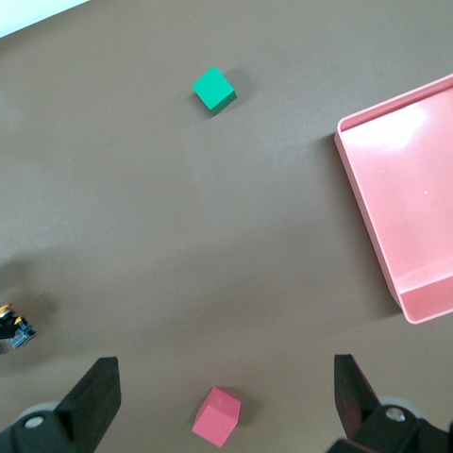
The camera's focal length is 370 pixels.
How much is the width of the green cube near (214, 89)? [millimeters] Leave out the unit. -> 49
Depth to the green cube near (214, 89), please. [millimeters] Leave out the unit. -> 564
